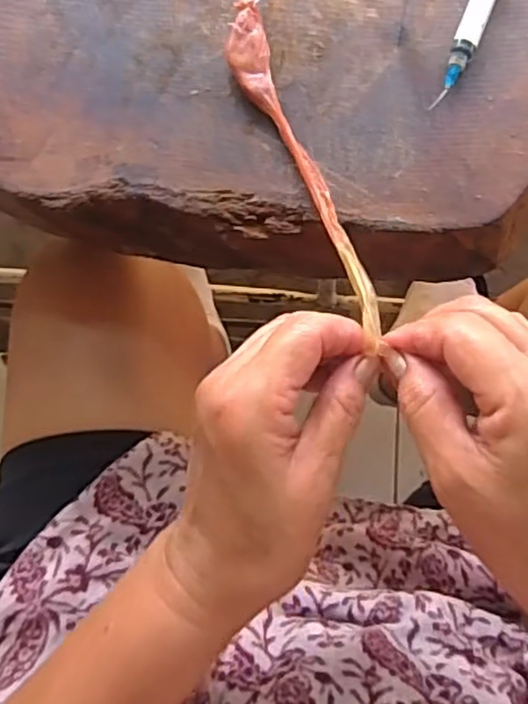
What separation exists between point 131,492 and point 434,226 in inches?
9.73

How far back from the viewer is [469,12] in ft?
1.068

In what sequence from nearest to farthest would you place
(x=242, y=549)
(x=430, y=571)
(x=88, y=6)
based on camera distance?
1. (x=242, y=549)
2. (x=88, y=6)
3. (x=430, y=571)

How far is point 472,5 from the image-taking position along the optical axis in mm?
325

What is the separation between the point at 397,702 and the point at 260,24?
34.0cm

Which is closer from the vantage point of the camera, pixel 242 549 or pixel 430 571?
pixel 242 549

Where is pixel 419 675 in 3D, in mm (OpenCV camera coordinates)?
(78, 149, 366)

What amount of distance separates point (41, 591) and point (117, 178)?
0.232m

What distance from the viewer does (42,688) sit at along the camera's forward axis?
0.323 m

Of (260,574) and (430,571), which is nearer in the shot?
(260,574)

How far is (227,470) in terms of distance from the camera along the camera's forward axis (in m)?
0.273

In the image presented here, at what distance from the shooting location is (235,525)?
0.278 metres

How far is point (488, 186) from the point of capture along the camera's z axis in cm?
32.6

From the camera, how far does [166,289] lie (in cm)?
51.0

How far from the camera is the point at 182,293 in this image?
1.726ft

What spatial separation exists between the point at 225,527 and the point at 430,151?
0.667 ft

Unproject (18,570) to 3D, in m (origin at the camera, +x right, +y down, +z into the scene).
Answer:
(-0.135, 0.112, 0.419)

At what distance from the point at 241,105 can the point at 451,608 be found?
0.301 meters

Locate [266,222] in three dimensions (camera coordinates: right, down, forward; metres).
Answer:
(0.001, -0.069, 0.336)

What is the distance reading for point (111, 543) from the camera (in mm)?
428

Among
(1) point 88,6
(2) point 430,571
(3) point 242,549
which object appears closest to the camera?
(3) point 242,549

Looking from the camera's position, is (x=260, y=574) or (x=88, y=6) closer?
(x=260, y=574)

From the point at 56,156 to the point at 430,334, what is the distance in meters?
0.215
